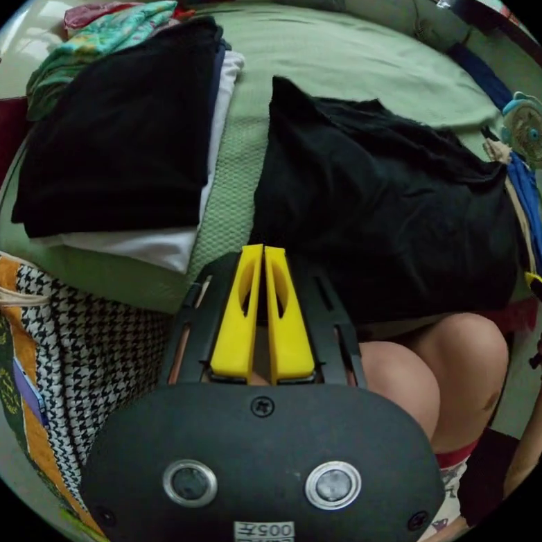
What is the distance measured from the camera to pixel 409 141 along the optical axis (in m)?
0.232

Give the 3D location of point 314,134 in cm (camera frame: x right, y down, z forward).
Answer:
(6.1, -18.7, 22.3)

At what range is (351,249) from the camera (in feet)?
0.737

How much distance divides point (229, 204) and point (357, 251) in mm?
169

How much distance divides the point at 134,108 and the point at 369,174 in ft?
1.052

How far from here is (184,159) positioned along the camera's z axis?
184 mm

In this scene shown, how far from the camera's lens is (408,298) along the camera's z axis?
0.777 ft

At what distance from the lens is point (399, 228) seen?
22.6 centimetres

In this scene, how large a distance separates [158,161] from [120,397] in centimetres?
53.7

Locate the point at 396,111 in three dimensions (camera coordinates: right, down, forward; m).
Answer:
(0.254, -0.308, 0.254)

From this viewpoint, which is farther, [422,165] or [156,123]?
[422,165]

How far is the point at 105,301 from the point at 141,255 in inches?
10.57

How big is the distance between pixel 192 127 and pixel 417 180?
1.078 ft

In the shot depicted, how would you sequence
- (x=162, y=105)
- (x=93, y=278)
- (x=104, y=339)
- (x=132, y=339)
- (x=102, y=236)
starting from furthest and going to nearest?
(x=132, y=339)
(x=104, y=339)
(x=93, y=278)
(x=102, y=236)
(x=162, y=105)

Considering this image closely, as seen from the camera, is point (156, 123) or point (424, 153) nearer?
point (156, 123)

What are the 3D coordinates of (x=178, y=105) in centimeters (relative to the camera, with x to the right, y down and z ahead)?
(-11.1, -19.8, 16.5)

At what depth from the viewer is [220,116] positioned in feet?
0.702

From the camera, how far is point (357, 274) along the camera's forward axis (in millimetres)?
227

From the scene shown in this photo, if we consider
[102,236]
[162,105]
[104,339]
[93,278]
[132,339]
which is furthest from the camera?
[132,339]

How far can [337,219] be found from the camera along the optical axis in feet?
0.746

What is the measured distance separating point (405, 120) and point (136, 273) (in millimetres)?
510

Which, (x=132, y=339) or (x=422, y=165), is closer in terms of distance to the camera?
(x=422, y=165)

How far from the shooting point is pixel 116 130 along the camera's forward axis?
0.143 meters
